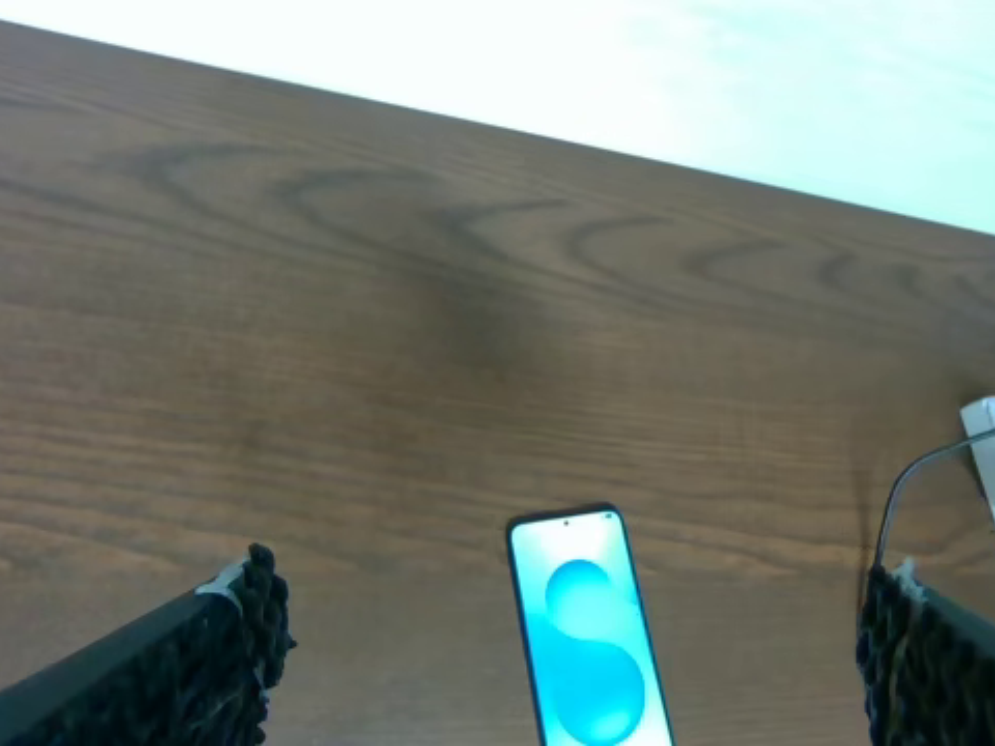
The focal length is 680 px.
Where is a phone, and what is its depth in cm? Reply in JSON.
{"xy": [600, 703], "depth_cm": 37.9}
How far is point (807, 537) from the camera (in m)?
0.480
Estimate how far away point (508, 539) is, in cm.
40.8
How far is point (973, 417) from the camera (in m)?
0.572
